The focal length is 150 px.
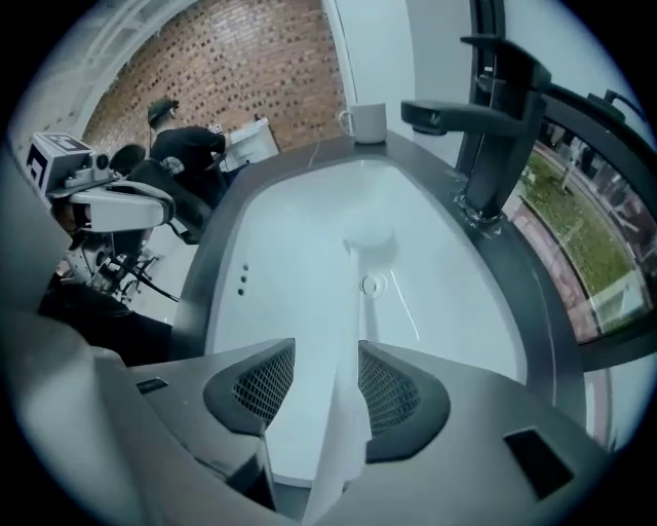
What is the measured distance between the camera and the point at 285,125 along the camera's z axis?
1.94 m

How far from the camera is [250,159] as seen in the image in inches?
67.00

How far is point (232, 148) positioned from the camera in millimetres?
1512

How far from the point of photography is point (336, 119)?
6.541ft

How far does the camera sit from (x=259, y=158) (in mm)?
1721

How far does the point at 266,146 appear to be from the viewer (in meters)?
1.70

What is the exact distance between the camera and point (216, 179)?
1.09 metres

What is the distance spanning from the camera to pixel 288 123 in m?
1.93
